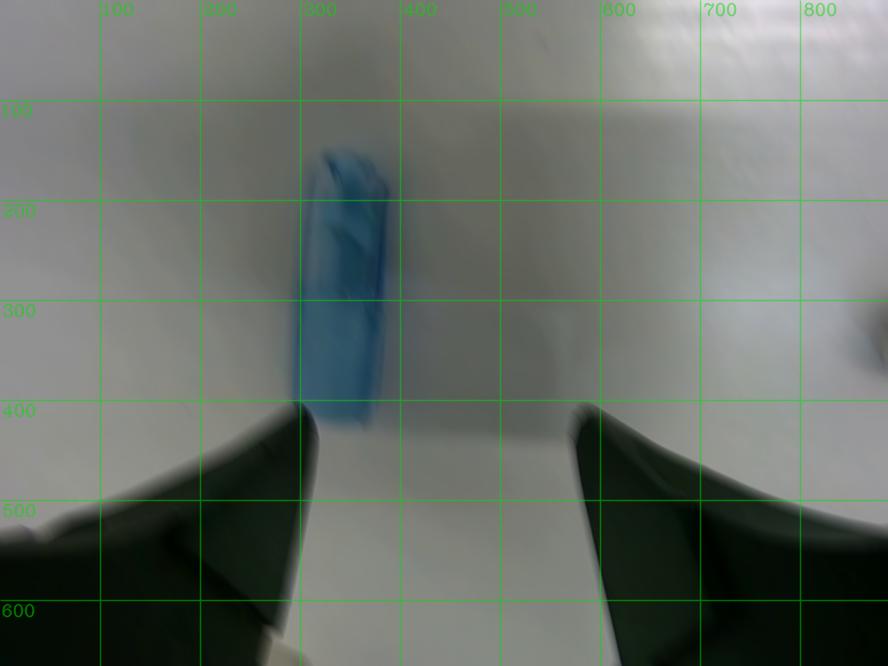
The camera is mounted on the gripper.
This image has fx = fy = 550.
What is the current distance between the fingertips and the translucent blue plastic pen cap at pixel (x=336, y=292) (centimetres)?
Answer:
Looks like 4.5 centimeters.
